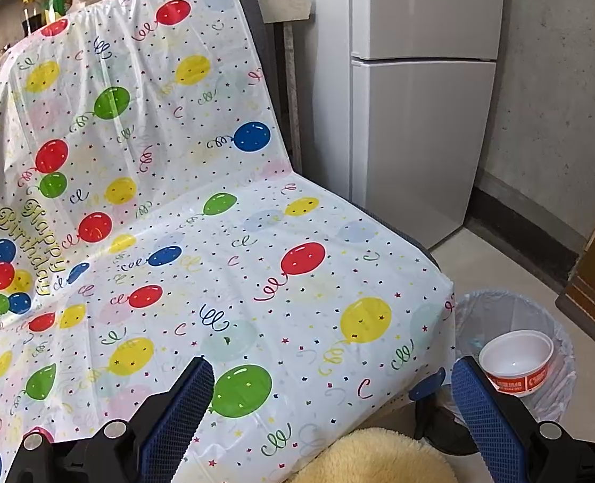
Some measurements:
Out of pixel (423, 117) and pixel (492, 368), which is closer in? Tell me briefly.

Pixel (492, 368) is nearer.

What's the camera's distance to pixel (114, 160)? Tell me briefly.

It's about 0.386 m away.

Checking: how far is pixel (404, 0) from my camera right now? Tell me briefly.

About 0.434 m from the camera.

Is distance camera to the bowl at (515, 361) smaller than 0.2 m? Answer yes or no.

No

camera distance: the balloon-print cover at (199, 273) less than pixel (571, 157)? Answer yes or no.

Yes

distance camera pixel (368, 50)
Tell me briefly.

It's 0.471 m away.

